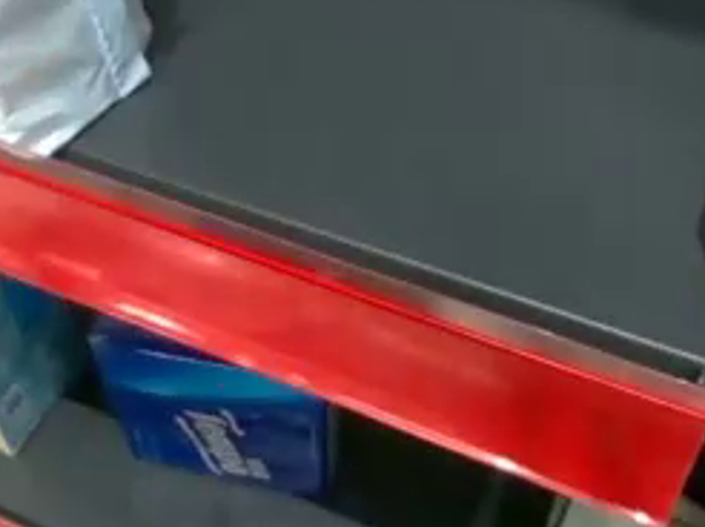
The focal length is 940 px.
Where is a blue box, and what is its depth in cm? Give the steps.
Location: (216, 419)
Edge pixels: (101, 378), (331, 466)
Size in pixels = √((331 - 101)² + (466 - 378)²) = 246 px
True size ≈ 15.9 cm
Depth = focal length · true size / size in pixels = 940 · 15.9 / 246 = 60.8 cm
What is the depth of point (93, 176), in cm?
28.6
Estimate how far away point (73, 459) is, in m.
0.683
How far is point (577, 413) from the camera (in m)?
0.243
